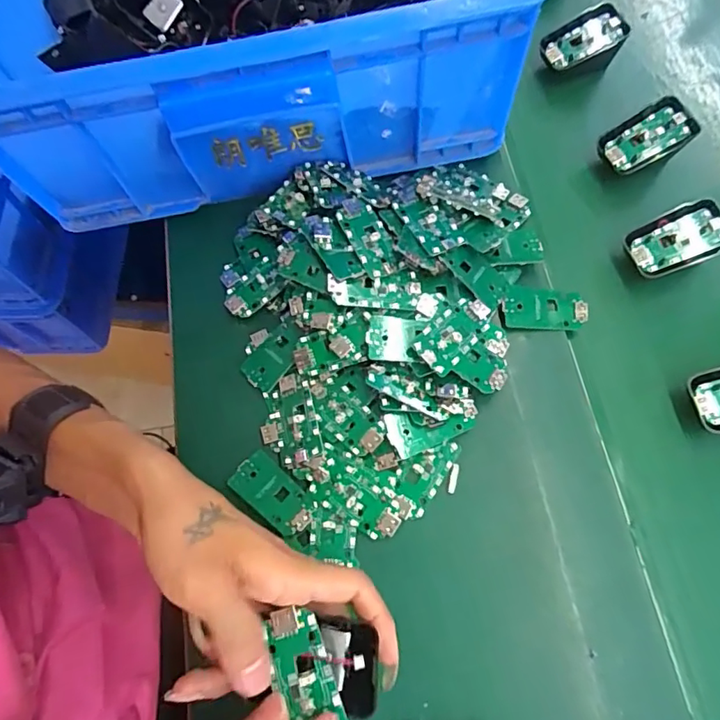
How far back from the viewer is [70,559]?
392 mm

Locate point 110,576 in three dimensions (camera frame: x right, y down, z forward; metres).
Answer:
(-0.194, 0.168, 0.400)

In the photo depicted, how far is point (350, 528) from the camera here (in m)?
0.343

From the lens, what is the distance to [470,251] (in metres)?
0.382

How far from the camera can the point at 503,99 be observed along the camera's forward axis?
0.391 meters

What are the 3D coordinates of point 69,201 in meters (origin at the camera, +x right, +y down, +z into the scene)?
(-0.230, -0.126, 0.409)

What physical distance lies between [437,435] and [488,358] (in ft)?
0.212

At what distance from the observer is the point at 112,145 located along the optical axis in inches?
14.17

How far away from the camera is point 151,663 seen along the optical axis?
1.310 ft

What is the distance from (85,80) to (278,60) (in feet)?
0.381

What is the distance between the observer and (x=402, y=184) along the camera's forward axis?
1.316 feet

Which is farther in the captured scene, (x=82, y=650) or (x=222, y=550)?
(x=82, y=650)

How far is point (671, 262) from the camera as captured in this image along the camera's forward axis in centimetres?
38.9

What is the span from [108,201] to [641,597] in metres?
0.480

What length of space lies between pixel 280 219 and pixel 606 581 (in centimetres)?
33.7

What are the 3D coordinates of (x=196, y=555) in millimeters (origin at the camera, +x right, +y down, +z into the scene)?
(-78, 93, 244)

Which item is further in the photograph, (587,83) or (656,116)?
(587,83)

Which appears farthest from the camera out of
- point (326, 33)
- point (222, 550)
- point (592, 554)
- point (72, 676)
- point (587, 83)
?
point (587, 83)

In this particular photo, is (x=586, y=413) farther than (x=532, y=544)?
Yes

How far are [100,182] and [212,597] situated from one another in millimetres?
321

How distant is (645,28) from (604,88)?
8.0 centimetres

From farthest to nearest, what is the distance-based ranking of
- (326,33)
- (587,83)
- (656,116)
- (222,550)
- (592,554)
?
(587,83) → (656,116) → (592,554) → (326,33) → (222,550)

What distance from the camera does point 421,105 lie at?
0.379 meters
